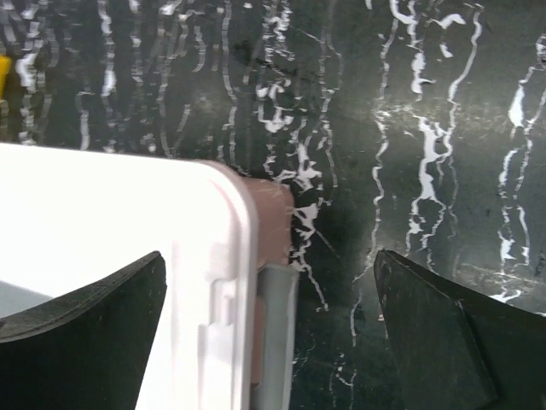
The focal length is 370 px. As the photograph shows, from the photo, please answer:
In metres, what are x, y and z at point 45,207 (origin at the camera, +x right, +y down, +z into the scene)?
(-0.135, 0.001, 0.219)

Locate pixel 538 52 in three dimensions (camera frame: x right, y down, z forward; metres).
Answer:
(0.179, -0.102, 0.246)

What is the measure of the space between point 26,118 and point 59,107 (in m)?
0.06

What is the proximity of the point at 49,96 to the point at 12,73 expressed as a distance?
6.6 cm

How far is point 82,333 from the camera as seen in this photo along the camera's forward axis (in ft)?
0.27

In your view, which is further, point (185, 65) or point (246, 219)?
point (185, 65)

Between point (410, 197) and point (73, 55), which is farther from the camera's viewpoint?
point (73, 55)

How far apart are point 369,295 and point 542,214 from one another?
0.460 ft

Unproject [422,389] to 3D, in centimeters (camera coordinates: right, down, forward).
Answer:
(4.2, 5.1, 10.1)

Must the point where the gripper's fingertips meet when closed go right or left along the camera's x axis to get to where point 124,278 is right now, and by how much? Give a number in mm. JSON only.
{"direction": "left", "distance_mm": 43}

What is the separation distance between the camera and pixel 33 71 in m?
0.42

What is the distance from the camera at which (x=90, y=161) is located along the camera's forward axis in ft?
0.65

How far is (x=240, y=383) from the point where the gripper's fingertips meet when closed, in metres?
0.09

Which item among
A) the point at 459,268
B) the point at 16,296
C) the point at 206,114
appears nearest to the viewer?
the point at 16,296

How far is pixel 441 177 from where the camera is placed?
279mm

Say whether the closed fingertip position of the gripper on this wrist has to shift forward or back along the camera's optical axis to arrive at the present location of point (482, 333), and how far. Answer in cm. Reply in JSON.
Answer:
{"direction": "back", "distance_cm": 7.8}

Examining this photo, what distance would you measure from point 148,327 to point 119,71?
33.0 cm

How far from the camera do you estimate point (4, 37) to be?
43.3 centimetres

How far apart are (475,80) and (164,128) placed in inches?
10.79

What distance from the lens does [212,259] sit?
0.18m

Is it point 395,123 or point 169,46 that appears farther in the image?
point 169,46

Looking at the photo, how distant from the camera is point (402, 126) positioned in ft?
0.94

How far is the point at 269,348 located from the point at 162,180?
11.8 centimetres

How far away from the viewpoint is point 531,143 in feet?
0.83

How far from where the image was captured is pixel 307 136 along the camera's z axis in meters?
0.31

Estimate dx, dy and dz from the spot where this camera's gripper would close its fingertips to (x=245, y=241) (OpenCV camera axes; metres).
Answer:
(-0.013, -0.003, 0.034)

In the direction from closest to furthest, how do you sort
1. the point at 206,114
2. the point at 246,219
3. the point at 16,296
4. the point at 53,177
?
the point at 246,219 < the point at 53,177 < the point at 16,296 < the point at 206,114
